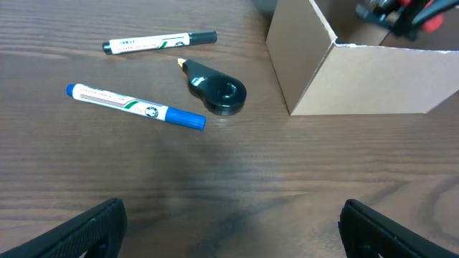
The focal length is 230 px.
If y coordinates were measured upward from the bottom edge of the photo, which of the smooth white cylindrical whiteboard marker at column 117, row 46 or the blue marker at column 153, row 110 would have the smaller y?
The blue marker.
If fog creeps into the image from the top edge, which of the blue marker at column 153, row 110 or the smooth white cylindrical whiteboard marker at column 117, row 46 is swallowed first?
The smooth white cylindrical whiteboard marker.
